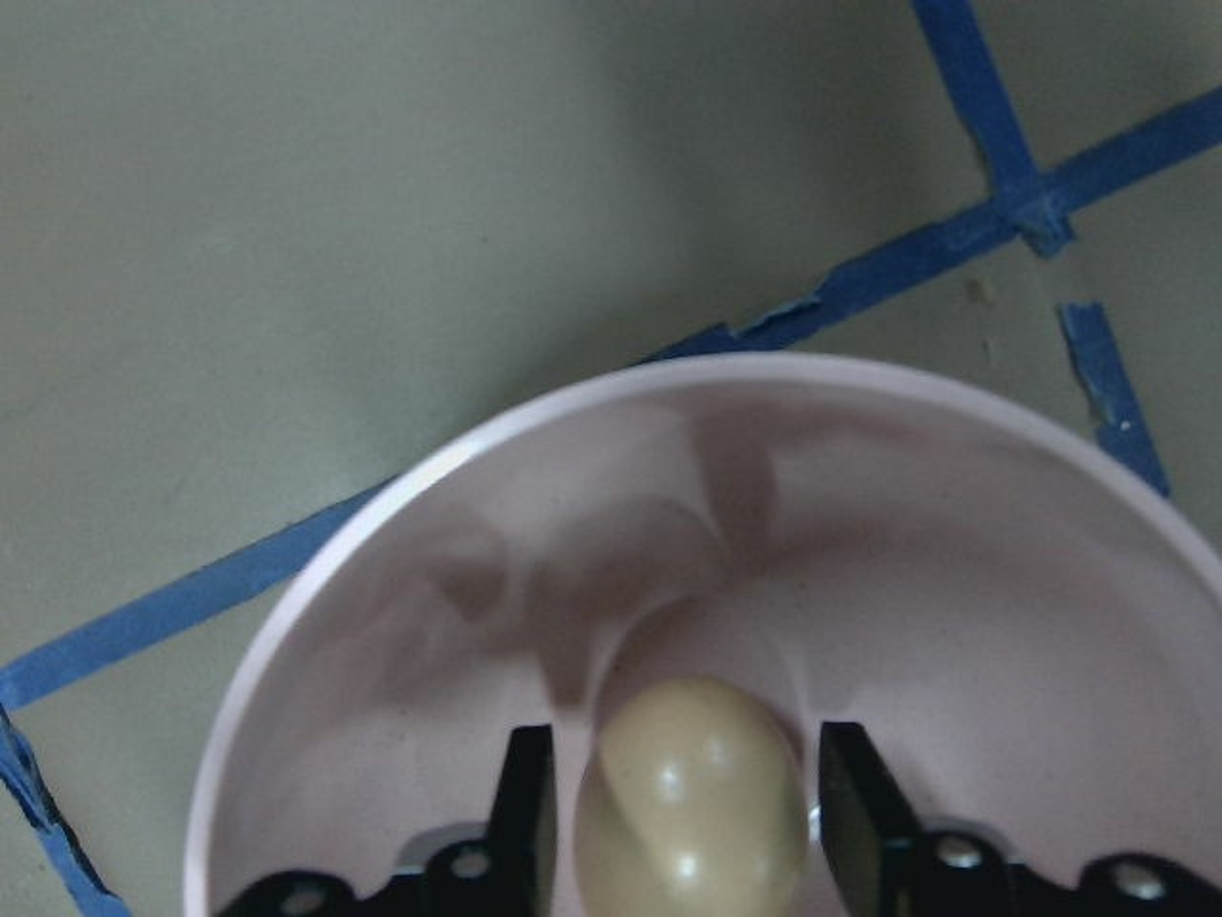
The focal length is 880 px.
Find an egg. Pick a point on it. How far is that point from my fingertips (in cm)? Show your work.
Where the fingertips would meet: at (684, 778), depth ~ 16.0 cm
Egg: at (690, 822), depth ~ 14.5 cm
Forward = object depth - fingertip depth = 14.5 - 16.0 = -1.5 cm
Right of the fingertips ~ 0.0 cm
Down from the fingertips ~ 0.2 cm
Straight-line distance = sqrt(forward**2 + right**2 + down**2) = sqrt((-1.5)**2 + 0.0**2 + 0.2**2) = 1.5 cm
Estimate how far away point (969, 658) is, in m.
0.163
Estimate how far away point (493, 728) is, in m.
0.169
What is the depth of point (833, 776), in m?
0.145
